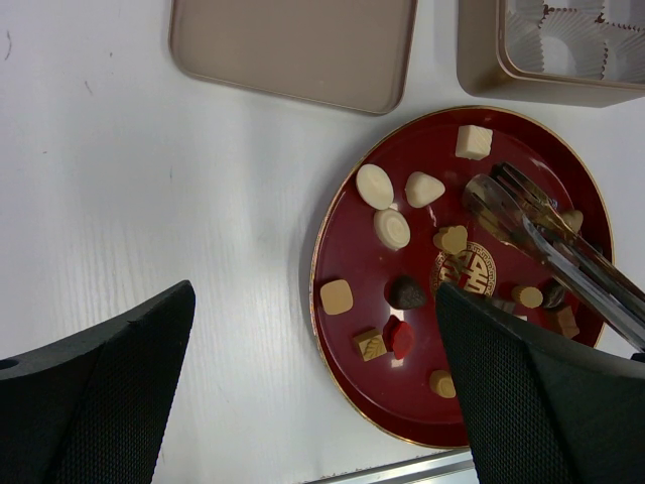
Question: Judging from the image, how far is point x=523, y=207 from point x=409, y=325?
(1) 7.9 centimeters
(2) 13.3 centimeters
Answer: (2) 13.3 centimeters

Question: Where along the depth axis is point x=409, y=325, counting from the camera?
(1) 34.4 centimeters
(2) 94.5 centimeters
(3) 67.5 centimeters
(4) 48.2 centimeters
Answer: (1) 34.4 centimeters

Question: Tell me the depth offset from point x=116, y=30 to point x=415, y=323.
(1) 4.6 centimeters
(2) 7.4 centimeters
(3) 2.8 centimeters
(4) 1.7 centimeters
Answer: (2) 7.4 centimeters

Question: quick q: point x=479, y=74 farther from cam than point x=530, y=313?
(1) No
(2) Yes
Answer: (1) No

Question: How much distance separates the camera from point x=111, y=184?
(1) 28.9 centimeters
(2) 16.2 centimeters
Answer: (1) 28.9 centimeters

